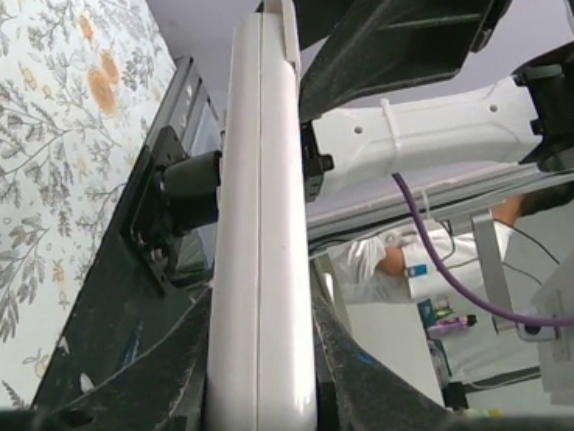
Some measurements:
How far off is the spot at column 128, row 327 from the white remote at pixel column 257, row 240?
(a) 14in
(b) 29in
(c) 126in
(d) 60in
Answer: a
Depth to the white remote at pixel column 257, row 240, please.
(a) 4in
(b) 6in
Answer: a
Say the depth of the spot at column 182, row 35.
(a) 30in
(b) 59in
Answer: a
Is the spot at column 461, row 344 out past 300in from the camera?
(a) No
(b) Yes
Answer: a
what depth is the spot at column 119, row 391 at
(a) 2in
(b) 3in
Answer: b
How far away from the viewer does the spot at column 128, row 327 sit?
(a) 8in
(b) 17in
(c) 33in
(d) 4in
Answer: b
Depth comparison between the spot at column 455, row 168 and the spot at column 414, row 111: which is farther?
(a) the spot at column 414, row 111
(b) the spot at column 455, row 168
Answer: b
the depth at the spot at column 308, row 161?
(a) 5in
(b) 8in
(c) 19in
(d) 12in
Answer: c
